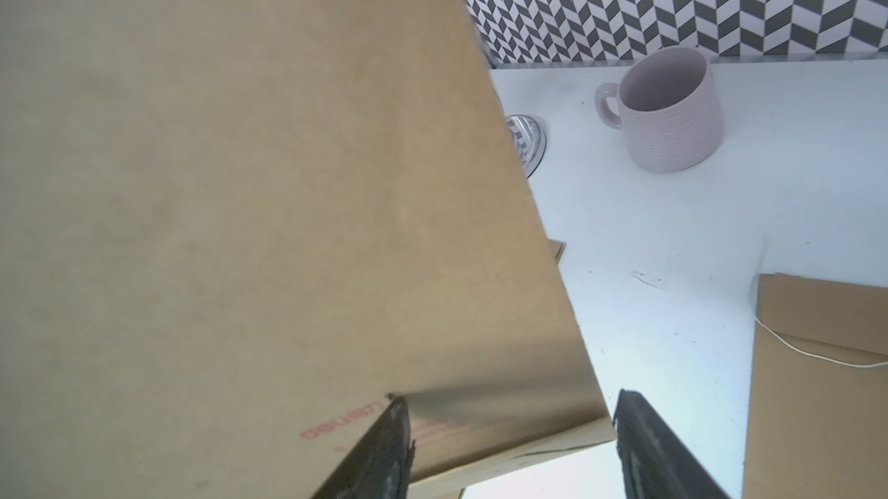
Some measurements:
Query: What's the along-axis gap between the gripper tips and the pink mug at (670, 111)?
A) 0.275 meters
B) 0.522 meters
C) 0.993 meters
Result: A
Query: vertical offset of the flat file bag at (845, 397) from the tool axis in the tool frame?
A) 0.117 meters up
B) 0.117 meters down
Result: B
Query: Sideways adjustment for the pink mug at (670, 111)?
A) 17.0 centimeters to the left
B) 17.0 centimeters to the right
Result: B
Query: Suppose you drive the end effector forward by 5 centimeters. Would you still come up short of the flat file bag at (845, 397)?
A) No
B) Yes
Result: B
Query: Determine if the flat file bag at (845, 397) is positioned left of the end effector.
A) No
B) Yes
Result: A
